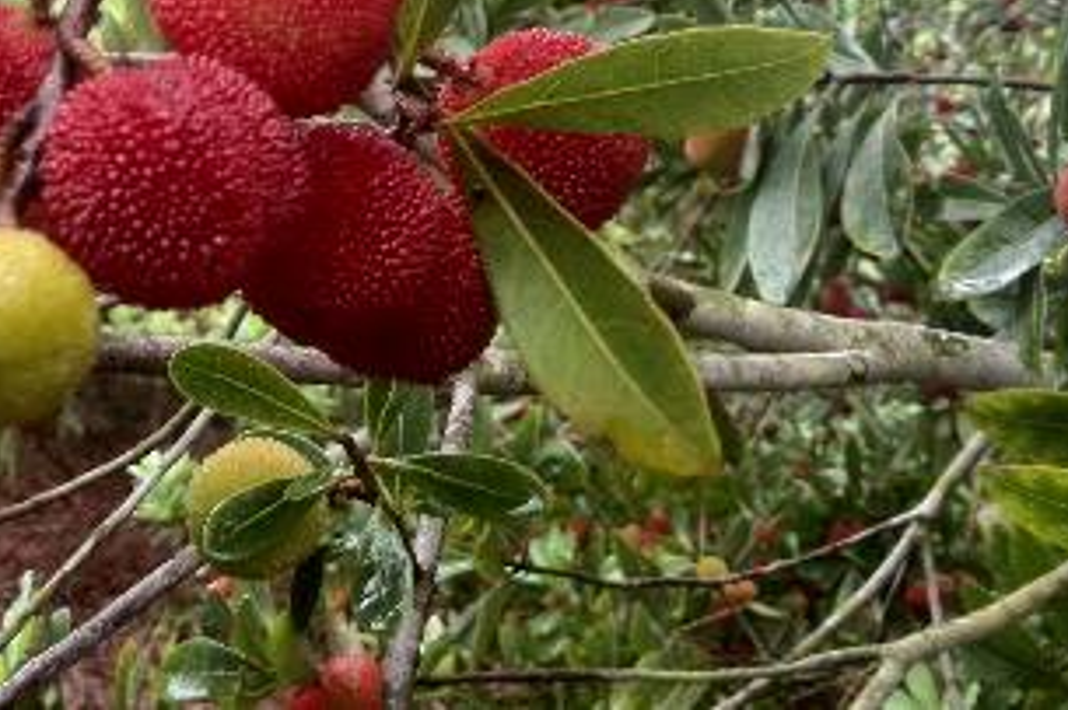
Does the red bayberry fruit at (169, 180) have a width larger than 5.1 centimetres?
A. Yes
B. No
=> B.
